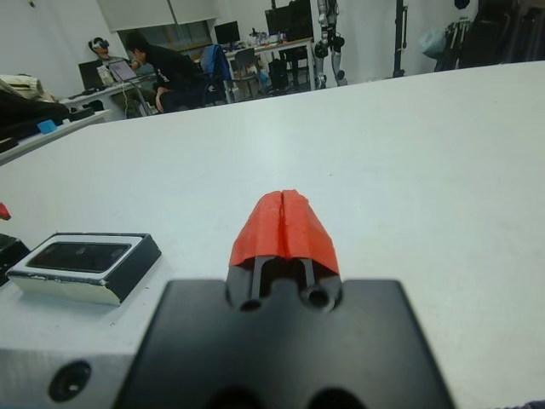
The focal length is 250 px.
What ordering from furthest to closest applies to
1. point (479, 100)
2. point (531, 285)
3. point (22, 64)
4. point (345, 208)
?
point (22, 64)
point (479, 100)
point (345, 208)
point (531, 285)

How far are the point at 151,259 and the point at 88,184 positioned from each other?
0.272 meters

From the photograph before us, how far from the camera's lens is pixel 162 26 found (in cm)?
313.8

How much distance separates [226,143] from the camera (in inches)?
16.19

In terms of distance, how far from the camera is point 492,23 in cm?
137.0

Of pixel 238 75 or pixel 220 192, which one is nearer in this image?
pixel 220 192

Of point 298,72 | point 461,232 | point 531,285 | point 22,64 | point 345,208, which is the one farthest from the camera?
point 298,72

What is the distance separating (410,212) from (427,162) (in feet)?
0.288

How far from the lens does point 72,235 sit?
0.216 m

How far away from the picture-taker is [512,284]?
132 millimetres

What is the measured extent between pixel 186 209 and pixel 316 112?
0.306 m

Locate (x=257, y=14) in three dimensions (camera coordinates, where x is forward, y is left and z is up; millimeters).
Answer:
(2946, 270, 2412)

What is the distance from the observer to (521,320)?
11.6cm

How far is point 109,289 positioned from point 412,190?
0.239 m

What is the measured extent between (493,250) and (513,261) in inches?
0.44

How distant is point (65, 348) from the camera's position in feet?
0.483

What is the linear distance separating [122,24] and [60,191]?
3520 mm

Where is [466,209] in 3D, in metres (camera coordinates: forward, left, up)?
(0.186, -0.136, 0.008)

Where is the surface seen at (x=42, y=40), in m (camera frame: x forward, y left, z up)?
(2.113, 2.083, 1.572)

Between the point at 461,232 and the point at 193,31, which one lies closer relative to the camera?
the point at 461,232

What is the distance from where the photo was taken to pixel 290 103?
543 mm

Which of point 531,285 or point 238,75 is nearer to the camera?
point 531,285

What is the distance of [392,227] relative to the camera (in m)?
0.183
